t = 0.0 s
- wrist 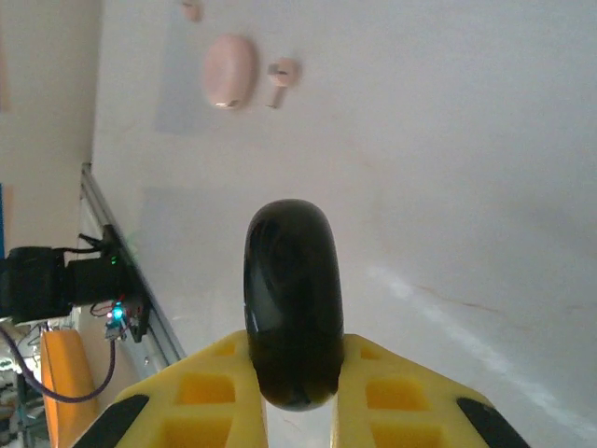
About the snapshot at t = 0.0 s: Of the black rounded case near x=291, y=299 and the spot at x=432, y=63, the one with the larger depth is the spot at x=432, y=63.
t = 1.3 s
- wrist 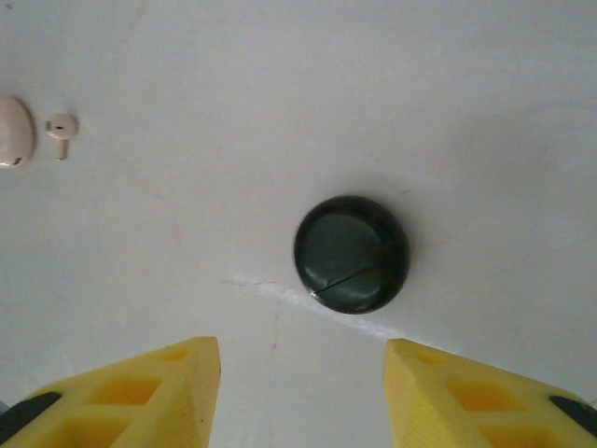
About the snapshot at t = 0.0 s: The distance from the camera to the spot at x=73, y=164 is 68.7 centimeters.
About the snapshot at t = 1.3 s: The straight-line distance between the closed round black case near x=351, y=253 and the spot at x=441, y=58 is 8.0 centimeters.
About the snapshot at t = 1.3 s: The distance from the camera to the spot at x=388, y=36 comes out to 14.1 centimeters.
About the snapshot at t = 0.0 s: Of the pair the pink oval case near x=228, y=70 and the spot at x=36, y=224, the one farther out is the spot at x=36, y=224.
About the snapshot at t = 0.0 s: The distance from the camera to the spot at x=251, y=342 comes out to 7.5 centimeters.
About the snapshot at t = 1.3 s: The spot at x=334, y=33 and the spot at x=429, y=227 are 8.9 centimeters apart.
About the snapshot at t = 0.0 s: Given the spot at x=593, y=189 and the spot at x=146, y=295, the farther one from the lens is the spot at x=146, y=295.
